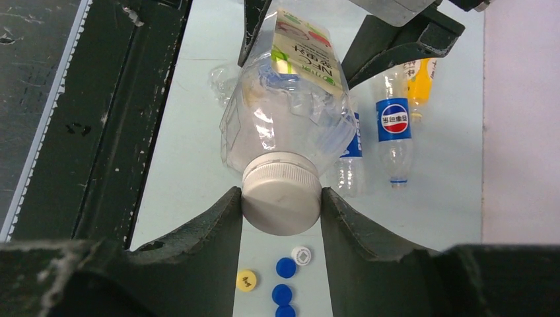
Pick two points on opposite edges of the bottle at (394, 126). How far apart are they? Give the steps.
Physical size ≈ 5.6 cm
Edges: (378, 128), (409, 126)
Size in the image = √((409 − 378)² + (128 − 126)²) = 31 px
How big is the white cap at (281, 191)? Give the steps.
Physical size ≈ 4.2 cm
Edges: (281, 152), (281, 235)
Size in the image = 235 − 152 = 83 px
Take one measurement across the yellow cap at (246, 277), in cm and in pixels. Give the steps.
Physical size ≈ 3.1 cm
Edges: (246, 269), (246, 291)
Size in the image = 291 − 269 = 22 px
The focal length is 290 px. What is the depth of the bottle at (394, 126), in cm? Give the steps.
Depth = focal length × physical size ÷ size in the image = 290 × 5.6 ÷ 31 = 52.4 cm
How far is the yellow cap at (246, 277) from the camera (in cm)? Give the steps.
Depth = focal length × physical size ÷ size in the image = 290 × 3.1 ÷ 22 = 40.9 cm
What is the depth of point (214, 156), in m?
0.431
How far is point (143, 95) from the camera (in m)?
0.401
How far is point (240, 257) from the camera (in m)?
0.428
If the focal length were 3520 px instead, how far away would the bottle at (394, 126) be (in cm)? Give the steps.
Depth = focal length × physical size ÷ size in the image = 3520 × 5.6 ÷ 31 = 635.9 cm
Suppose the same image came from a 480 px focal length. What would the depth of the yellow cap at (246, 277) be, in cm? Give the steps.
Depth = focal length × physical size ÷ size in the image = 480 × 3.1 ÷ 22 = 67.6 cm
